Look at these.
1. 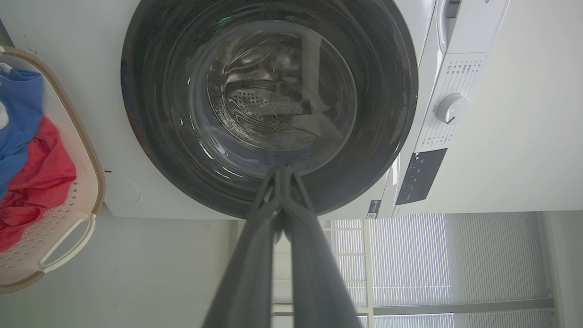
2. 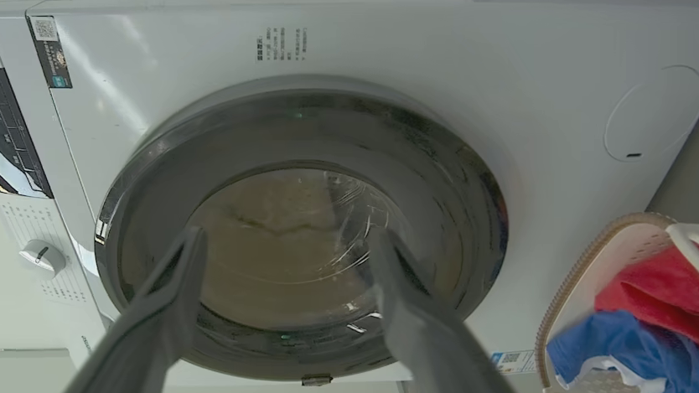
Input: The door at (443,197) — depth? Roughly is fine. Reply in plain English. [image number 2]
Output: Depth: 46 cm.
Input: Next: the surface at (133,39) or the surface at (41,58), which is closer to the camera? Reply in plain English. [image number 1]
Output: I'd say the surface at (133,39).
